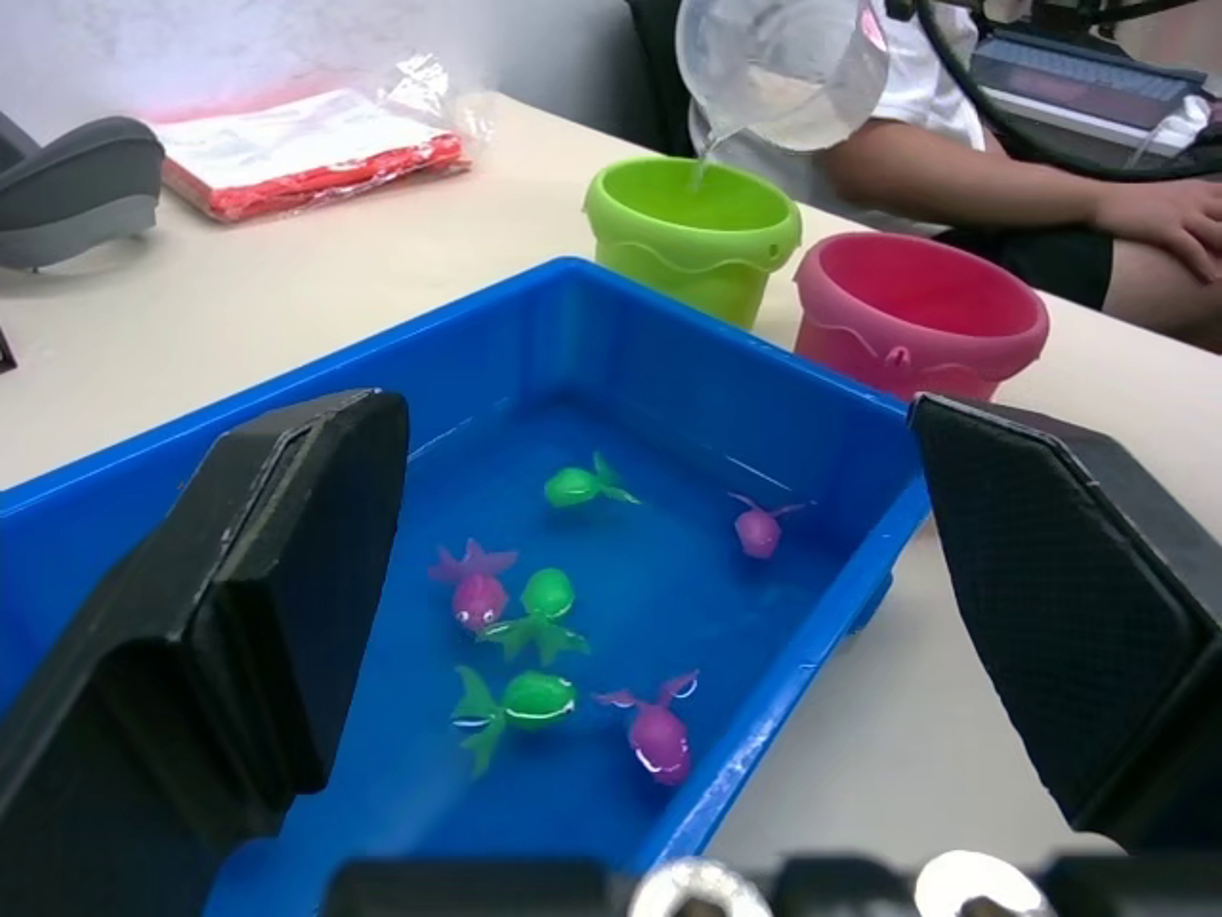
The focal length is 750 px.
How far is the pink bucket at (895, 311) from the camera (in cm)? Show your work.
Real size ≈ 10.5 cm
Edges: (797, 279), (1034, 358)
Apparent size = √((1034 − 797)² + (358 − 279)²) = 250 px
Distance = focal length × real size / apparent size = 750 × 10.5 / 250 = 31.5 cm
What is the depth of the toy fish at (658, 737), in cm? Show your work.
Real size ≈ 2.4 cm
Edges: (650, 704), (670, 784)
Apparent size = √((670 − 650)² + (784 − 704)²) = 82 px
Distance = focal length × real size / apparent size = 750 × 2.4 / 82 = 22.0 cm
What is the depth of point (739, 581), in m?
0.293
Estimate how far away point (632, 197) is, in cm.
41.7
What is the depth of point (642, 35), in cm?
90.0
